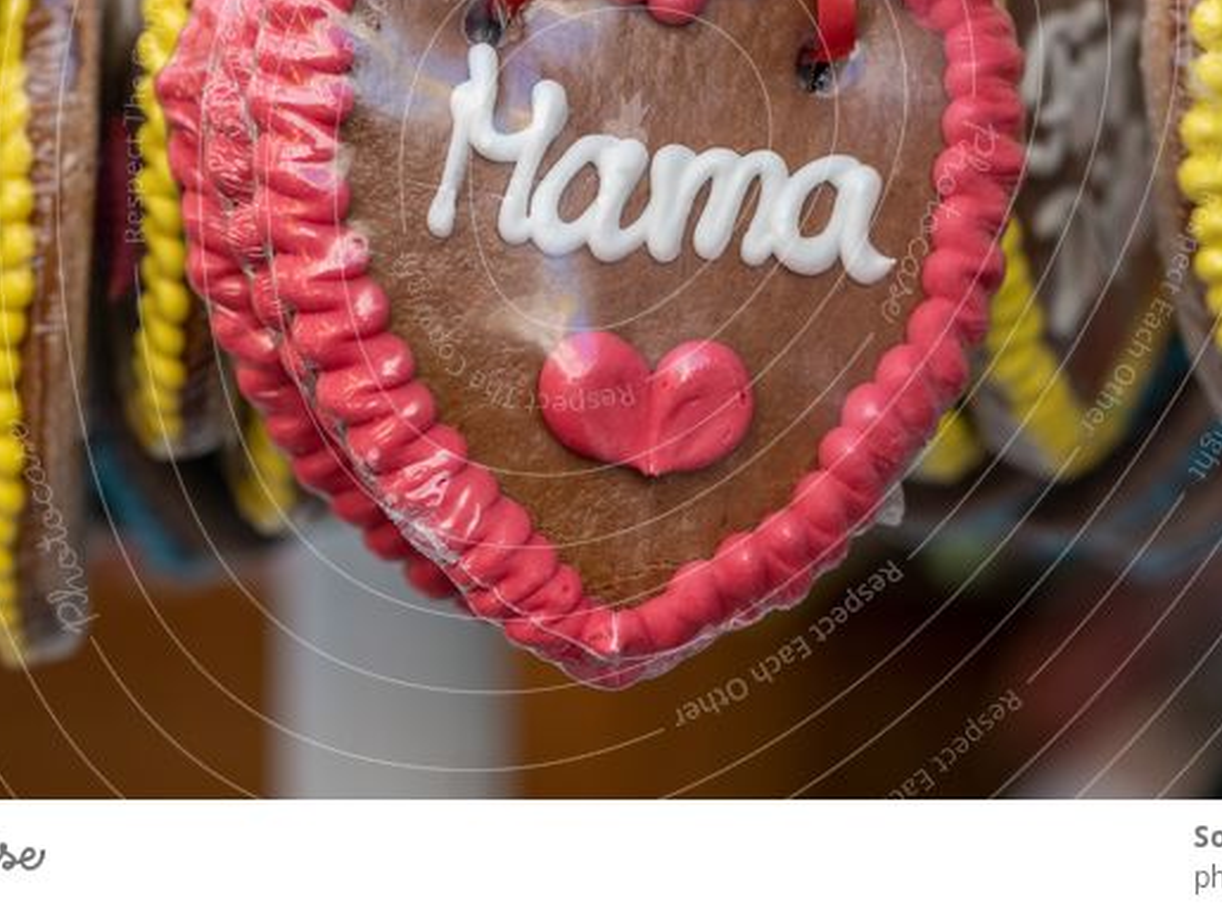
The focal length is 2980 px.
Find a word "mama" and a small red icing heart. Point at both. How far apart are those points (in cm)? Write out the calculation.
Word "mama": pixel (665, 191), depth ≈ 51.0 cm
Small red icing heart: pixel (646, 402), depth ≈ 51.1 cm
Gap in the image plane ≈ 3.6 cm
Depth gap = 51.1 − 51.0 = 0.1 cm
Distance = √(gap in the image plane² + depth gap²) = √(3.6² + 0.1²) = 3.6 cm
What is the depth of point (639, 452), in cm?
51.0
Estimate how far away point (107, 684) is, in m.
0.589
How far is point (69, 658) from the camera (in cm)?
58.6
